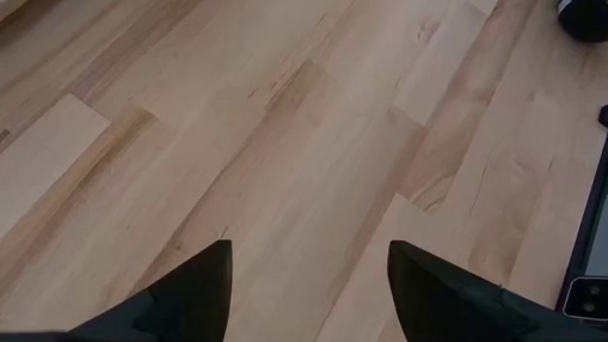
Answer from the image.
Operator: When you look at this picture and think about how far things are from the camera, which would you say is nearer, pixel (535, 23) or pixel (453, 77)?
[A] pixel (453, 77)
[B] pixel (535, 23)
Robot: [A] pixel (453, 77)
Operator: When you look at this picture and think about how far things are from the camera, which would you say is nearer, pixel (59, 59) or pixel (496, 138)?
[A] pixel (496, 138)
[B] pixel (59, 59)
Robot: [B] pixel (59, 59)
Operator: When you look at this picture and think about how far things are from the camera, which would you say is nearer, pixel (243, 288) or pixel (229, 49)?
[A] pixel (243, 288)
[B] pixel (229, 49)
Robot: [A] pixel (243, 288)
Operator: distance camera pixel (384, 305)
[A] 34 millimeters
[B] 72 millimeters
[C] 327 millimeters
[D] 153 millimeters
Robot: [C] 327 millimeters
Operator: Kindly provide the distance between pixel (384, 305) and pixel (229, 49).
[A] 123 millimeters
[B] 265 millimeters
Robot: [B] 265 millimeters
